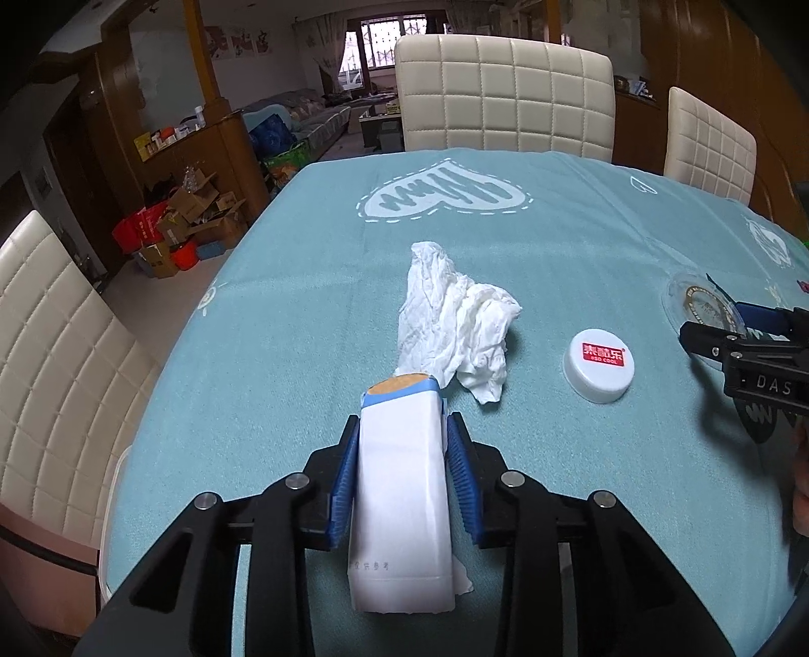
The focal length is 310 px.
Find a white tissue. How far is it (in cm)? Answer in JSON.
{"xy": [456, 320], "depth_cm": 13.6}
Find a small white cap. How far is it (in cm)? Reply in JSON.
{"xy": [599, 366], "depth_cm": 12.9}
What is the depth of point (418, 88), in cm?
38.0
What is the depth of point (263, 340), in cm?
17.8
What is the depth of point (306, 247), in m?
0.238
